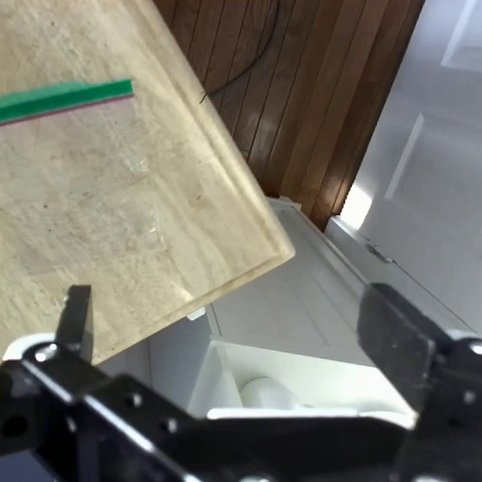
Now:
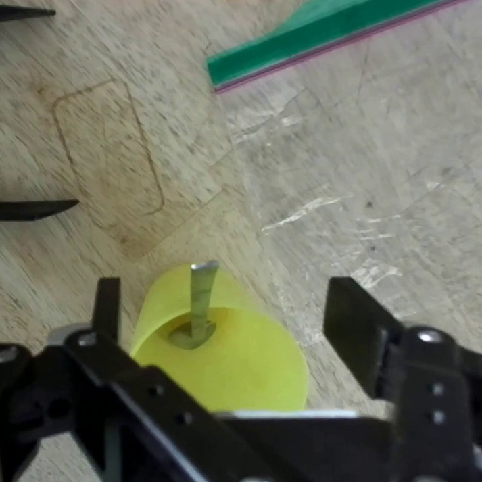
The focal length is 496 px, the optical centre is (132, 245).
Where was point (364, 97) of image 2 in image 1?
[38, 149]
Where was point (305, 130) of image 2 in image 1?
[7, 162]
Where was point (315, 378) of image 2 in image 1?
[22, 298]
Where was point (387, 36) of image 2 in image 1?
[48, 119]
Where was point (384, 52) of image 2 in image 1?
[47, 127]
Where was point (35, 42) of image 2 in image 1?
out of view
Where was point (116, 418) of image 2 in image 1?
on the gripper
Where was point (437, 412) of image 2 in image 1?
on the gripper
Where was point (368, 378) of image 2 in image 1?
on the gripper
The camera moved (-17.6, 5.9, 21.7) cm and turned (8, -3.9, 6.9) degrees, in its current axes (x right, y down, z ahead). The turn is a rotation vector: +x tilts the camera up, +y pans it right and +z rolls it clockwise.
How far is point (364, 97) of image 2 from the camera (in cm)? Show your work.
Match in image 1: (38, 149)
Lens distortion: small
Corrected for the turn = (38, 149) rotated by (-8, 3.9, -6.9) degrees = (67, 230)
Parallax in x = 67 − 364 = -297 px
Pixels from centre = 67 − 132 = -65 px
Depth = (focal length × move right − pixels from centre × move ahead) ÷ parallax = (496 × (-17.6) − (-65) × 21.7) ÷ (-297) = (-8729.6 − (-1410.5)) ÷ (-297) = -7319.1 ÷ (-297) = 24.6 cm
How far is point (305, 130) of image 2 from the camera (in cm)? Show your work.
Match in image 1: (7, 162)
Lens distortion: small
Corrected for the turn = (7, 162) rotated by (-8, 3.9, -6.9) degrees = (39, 246)
Parallax in x = 39 − 305 = -266 px
Pixels from centre = 39 − 132 = -93 px
Depth = (focal length × move right − pixels from centre × move ahead) ÷ parallax = (496 × (-17.6) − (-93) × 21.7) ÷ (-266) = (-8729.6 − (-2018.1)) ÷ (-266) = -6711.5 ÷ (-266) = 25.2 cm
